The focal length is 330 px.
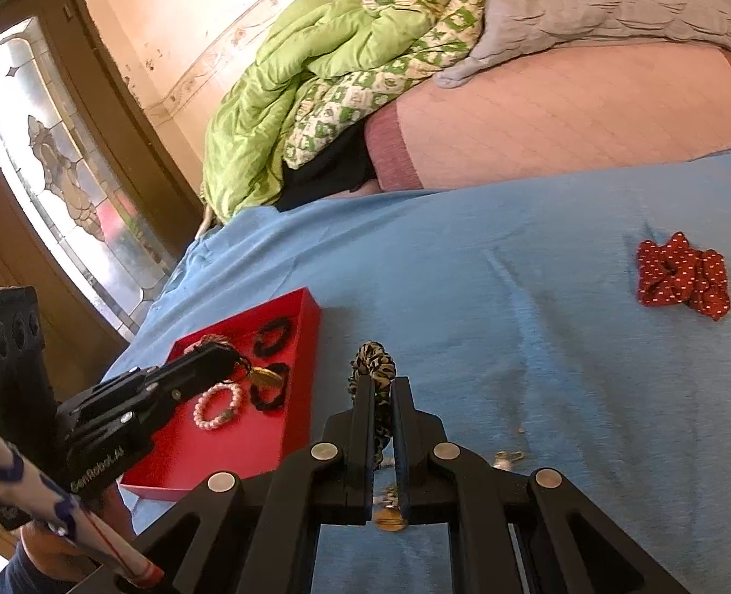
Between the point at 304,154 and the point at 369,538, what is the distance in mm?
655

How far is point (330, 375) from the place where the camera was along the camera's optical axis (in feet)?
1.002

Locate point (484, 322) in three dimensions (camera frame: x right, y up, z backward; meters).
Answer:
(0.102, -0.021, -0.270)

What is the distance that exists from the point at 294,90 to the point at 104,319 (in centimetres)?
90.3

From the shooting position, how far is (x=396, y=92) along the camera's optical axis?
0.490m

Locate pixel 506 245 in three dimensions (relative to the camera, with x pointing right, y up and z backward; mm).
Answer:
(151, 56, -330)

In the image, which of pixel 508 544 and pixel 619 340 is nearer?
pixel 508 544

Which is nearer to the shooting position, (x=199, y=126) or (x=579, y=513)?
(x=579, y=513)

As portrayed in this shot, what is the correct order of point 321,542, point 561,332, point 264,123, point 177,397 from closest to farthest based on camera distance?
point 177,397, point 321,542, point 561,332, point 264,123

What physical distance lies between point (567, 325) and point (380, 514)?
196mm

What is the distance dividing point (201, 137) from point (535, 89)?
1.148 meters

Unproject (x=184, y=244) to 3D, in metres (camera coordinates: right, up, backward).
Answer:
(-0.695, 0.201, -1.120)

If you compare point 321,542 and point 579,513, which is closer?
point 579,513

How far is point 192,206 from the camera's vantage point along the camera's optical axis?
3.733 feet

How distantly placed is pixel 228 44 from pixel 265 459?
3.558 feet

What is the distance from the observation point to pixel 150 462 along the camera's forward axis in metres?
0.302

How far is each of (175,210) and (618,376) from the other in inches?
52.51

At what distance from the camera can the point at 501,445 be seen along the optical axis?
0.607 feet

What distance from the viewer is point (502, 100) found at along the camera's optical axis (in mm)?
404

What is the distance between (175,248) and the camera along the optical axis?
108.7 cm

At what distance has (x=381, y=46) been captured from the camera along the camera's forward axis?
42.6cm

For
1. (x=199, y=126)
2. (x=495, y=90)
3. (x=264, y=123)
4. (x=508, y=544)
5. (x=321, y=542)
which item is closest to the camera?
(x=508, y=544)

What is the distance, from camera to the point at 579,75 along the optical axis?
326 millimetres
